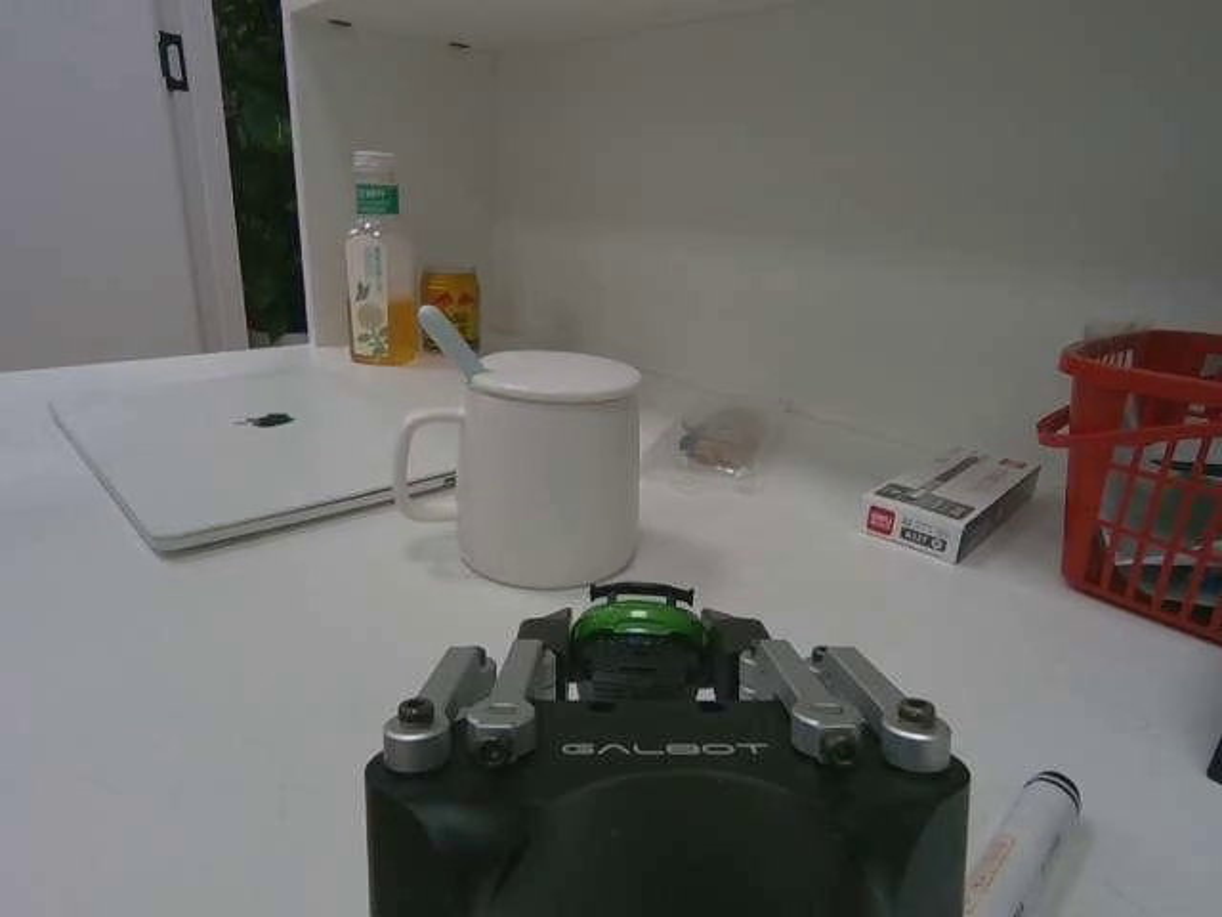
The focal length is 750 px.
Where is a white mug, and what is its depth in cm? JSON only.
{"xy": [548, 470], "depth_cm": 33.2}
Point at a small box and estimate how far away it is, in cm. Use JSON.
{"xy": [948, 509], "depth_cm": 41.1}
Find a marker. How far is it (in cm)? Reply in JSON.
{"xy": [1012, 841], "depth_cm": 20.6}
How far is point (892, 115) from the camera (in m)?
0.549
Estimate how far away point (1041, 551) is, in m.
0.418
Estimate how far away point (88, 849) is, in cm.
20.5
